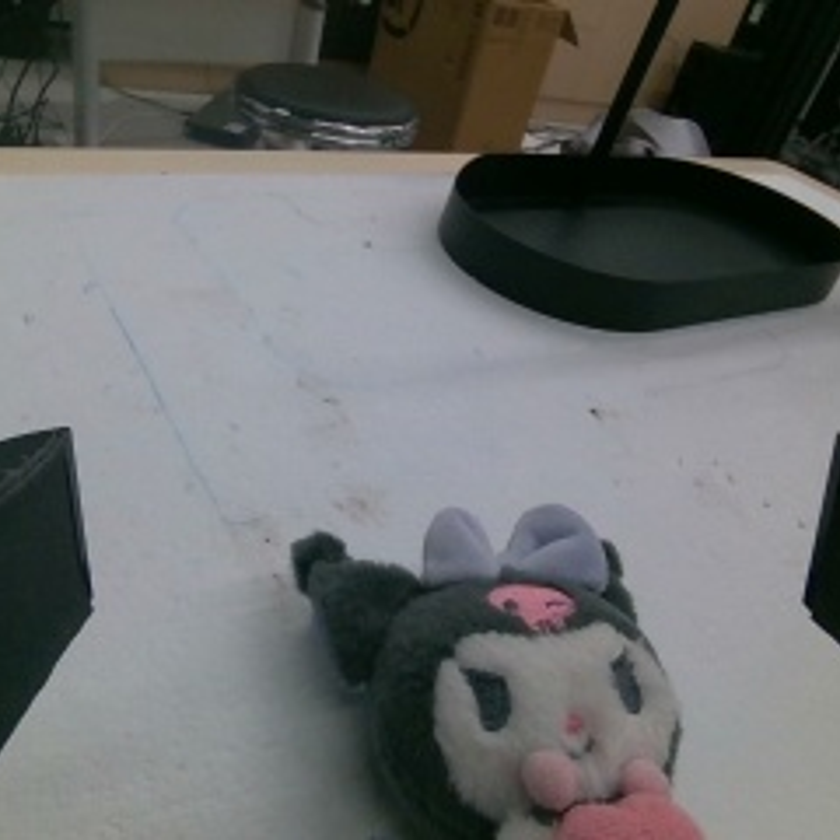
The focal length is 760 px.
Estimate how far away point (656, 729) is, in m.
0.150
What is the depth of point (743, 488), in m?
0.302
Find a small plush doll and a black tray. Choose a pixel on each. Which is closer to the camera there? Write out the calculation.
Small plush doll: pixel (491, 649), depth: about 15.4 cm
Black tray: pixel (624, 243), depth: about 48.3 cm
Compare the depths: 15.4 < 48.3
Closer: small plush doll
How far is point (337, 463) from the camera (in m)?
0.263
